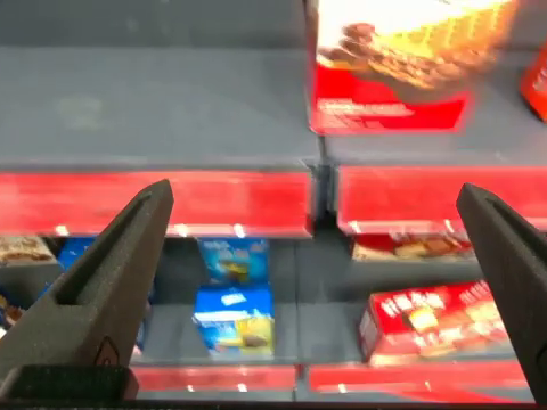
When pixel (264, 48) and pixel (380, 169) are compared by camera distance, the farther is pixel (264, 48).
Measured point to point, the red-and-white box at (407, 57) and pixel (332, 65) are 0.042 meters apart.
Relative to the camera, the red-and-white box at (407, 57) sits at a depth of 0.202 meters.
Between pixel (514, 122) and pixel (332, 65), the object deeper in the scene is pixel (514, 122).
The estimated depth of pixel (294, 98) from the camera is 0.267 meters.
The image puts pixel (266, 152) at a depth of 0.234 meters.
